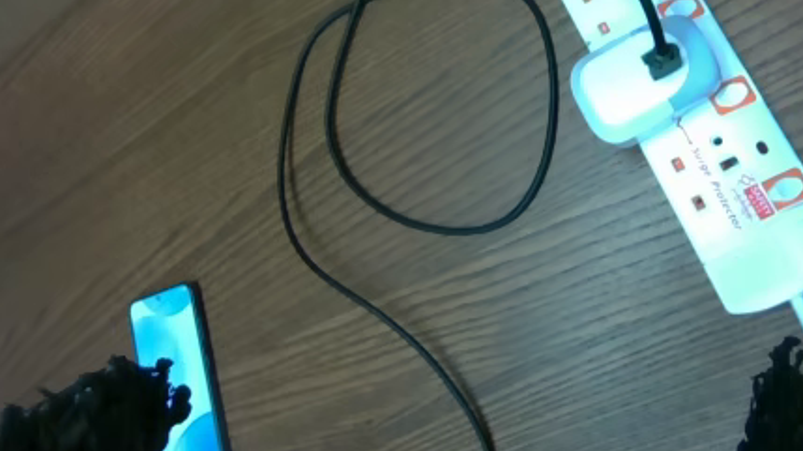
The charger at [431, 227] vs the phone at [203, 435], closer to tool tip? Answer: the charger
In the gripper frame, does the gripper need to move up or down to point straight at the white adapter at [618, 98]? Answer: down
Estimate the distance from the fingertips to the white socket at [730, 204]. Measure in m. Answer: approx. 0.252 m
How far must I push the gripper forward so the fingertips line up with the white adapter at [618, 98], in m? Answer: approx. 0.219 m
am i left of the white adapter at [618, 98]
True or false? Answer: true
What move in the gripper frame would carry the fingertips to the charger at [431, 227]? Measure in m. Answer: left by 0.023 m, down by 0.128 m, forward by 0.279 m
